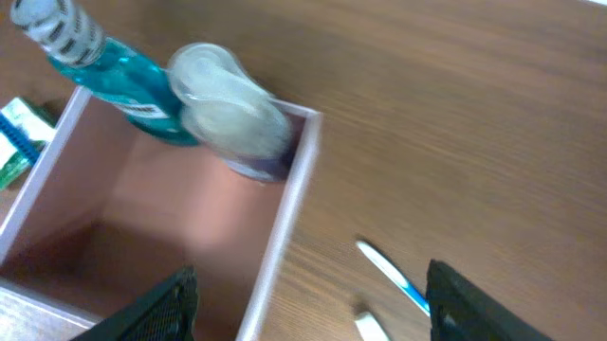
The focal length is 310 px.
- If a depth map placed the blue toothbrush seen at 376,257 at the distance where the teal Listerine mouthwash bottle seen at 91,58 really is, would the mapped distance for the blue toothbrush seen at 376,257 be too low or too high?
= too low
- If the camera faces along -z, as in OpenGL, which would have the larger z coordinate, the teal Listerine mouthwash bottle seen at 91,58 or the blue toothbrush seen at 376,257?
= the teal Listerine mouthwash bottle
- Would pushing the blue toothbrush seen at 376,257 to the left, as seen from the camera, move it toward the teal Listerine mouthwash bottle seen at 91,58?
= yes
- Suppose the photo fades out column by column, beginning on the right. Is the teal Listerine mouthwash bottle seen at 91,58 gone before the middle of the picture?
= no
